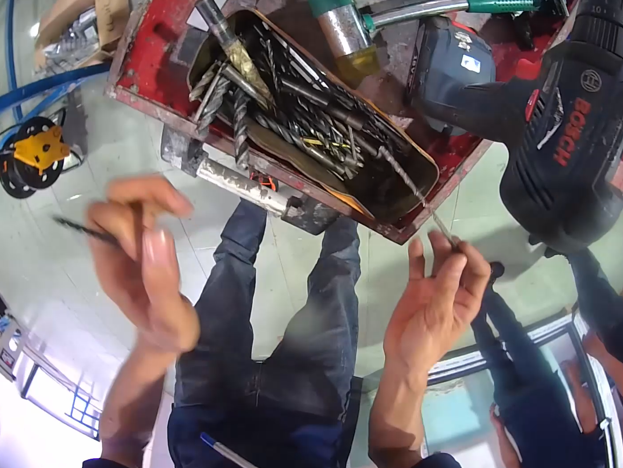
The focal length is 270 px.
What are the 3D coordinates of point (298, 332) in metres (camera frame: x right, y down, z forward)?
(-0.026, 0.197, 0.524)

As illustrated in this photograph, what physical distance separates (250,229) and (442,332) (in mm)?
620

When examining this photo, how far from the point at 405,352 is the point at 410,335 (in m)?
0.019

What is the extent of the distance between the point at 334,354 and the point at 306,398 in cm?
10.6

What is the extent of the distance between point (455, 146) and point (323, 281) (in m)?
0.427

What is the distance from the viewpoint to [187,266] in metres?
1.204

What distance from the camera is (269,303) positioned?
1.294m

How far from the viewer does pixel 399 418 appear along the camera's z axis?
0.268m

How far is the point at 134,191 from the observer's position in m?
0.134

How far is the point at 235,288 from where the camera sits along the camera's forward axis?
0.581m

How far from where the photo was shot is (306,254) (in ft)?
3.933

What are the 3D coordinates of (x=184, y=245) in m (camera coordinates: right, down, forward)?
(-0.576, 0.058, 1.149)

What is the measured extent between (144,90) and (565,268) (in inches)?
89.90

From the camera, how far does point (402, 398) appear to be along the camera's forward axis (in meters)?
0.253

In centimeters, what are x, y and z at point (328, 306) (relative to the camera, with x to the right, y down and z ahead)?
(3.6, 15.3, 56.4)

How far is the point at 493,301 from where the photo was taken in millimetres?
1197

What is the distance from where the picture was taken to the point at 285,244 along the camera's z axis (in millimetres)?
1186
